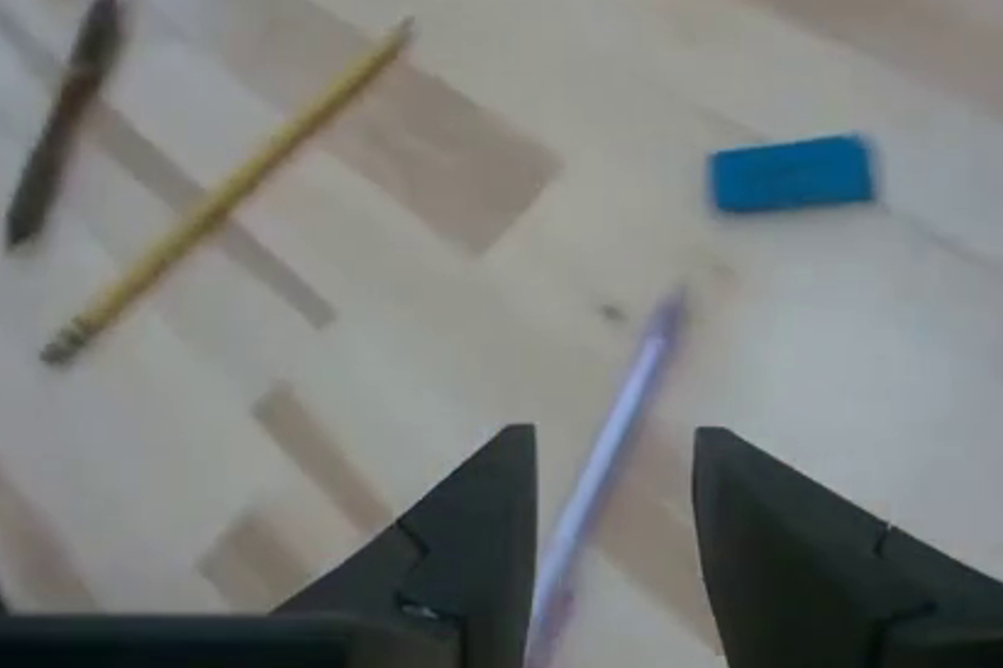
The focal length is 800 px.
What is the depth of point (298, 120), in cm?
30.8
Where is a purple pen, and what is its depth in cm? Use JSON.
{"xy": [596, 464], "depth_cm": 22.8}
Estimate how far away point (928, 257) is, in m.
0.23
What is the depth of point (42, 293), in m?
0.31
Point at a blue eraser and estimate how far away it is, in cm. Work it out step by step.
Pixel: (808, 171)
Edge pixels: (710, 183), (870, 167)
Apparent size = √((870 − 710)² + (183 − 167)²) = 161 px
Physical size ≈ 4.8 cm
Distance = focal length × physical size ÷ apparent size = 800 × 4.8 ÷ 161 = 23.9 cm
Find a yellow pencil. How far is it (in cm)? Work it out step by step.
Pixel: (237, 184)
Edge pixels: (47, 361), (411, 29)
Apparent size = √((411 − 47)² + (361 − 29)²) = 493 px
Physical size ≈ 18.8 cm
Distance = focal length × physical size ÷ apparent size = 800 × 18.8 ÷ 493 = 30.5 cm
